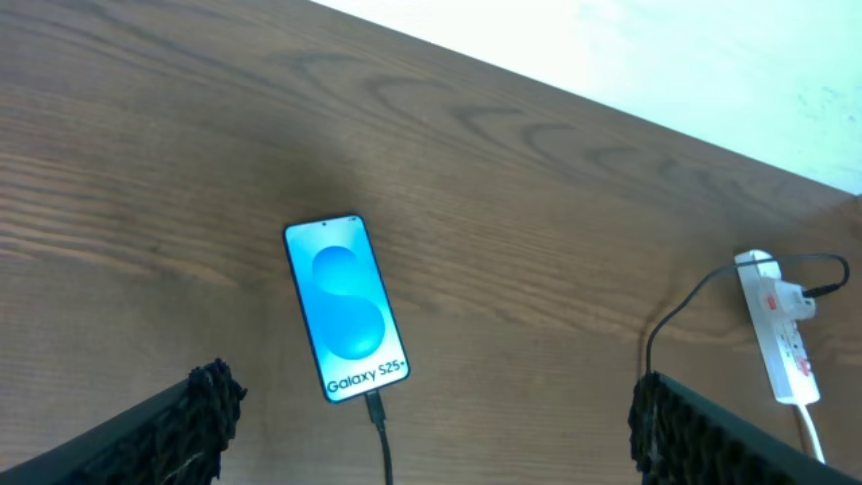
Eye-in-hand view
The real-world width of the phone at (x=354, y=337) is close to 7cm.
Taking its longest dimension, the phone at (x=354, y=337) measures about 15cm.
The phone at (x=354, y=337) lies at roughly 37cm from the camera.
